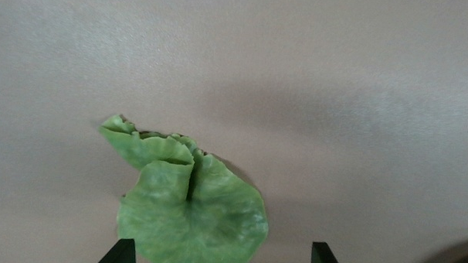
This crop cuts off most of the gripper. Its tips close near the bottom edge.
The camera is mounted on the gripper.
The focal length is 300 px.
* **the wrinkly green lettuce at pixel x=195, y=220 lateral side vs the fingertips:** Left
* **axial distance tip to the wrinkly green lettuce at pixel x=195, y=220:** 2.4 inches
